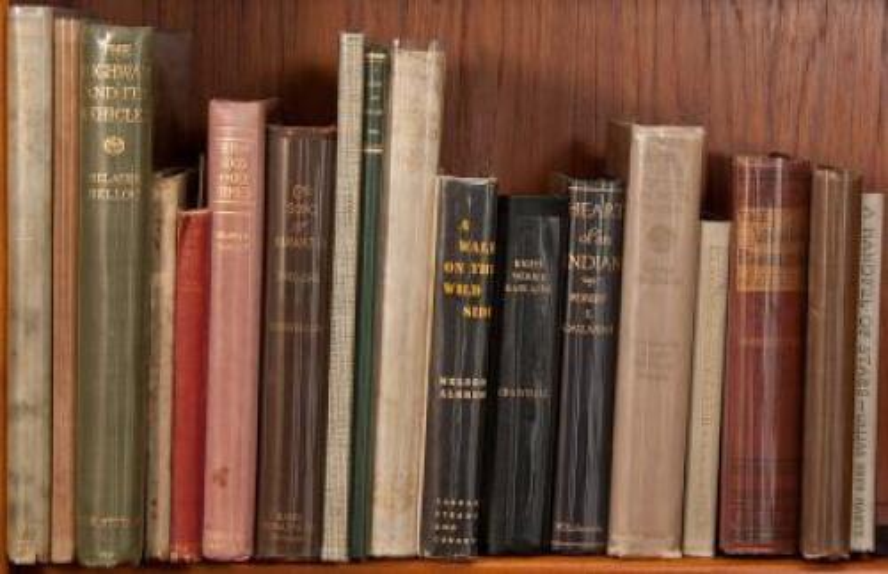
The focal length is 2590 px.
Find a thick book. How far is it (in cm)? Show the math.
Location: (31, 278)
Endpoints: (25, 560), (31, 11)
Size in pixels = √((31 − 25)² + (560 − 11)²) = 549 px
Physical size ≈ 26.6 cm
Depth = focal length × physical size / size in pixels = 2590 × 26.6 / 549 = 125.5 cm
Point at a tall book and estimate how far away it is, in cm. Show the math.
Location: (66, 276)
Endpoints: (61, 558), (66, 15)
Size in pixels = √((66 − 61)² + (558 − 15)²) = 543 px
Physical size ≈ 26.4 cm
Depth = focal length × physical size / size in pixels = 2590 × 26.4 / 543 = 125.9 cm
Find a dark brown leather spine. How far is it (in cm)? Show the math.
Location: (295, 343)
Endpoints: (288, 557), (302, 130)
Size in pixels = √((302 − 288)² + (557 − 130)²) = 427 px
Physical size ≈ 21.0 cm
Depth = focal length × physical size / size in pixels = 2590 × 21.0 / 427 = 127.4 cm
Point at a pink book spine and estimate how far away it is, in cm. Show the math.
Location: (235, 324)
Endpoints: (228, 558), (238, 103)
Size in pixels = √((238 − 228)² + (558 − 103)²) = 455 px
Physical size ≈ 22.3 cm
Depth = focal length × physical size / size in pixels = 2590 × 22.3 / 455 = 126.9 cm
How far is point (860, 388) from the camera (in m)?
1.312
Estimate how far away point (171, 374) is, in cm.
127.6
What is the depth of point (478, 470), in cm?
128.3
